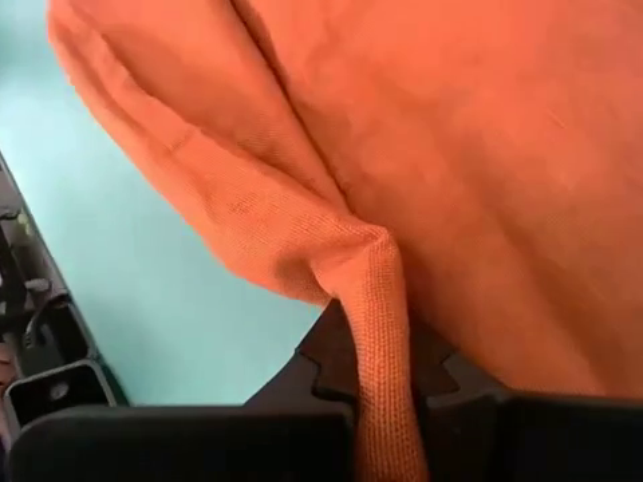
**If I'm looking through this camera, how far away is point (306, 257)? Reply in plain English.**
Looks like 10.9 cm.

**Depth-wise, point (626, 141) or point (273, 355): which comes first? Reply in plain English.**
Point (626, 141) is in front.

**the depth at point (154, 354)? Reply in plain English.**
It's roughly 21.7 cm from the lens.

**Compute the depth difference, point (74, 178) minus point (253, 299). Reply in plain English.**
Point (74, 178) sits 9.6 cm further back.

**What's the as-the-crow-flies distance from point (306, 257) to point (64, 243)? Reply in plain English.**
About 23.5 cm apart.

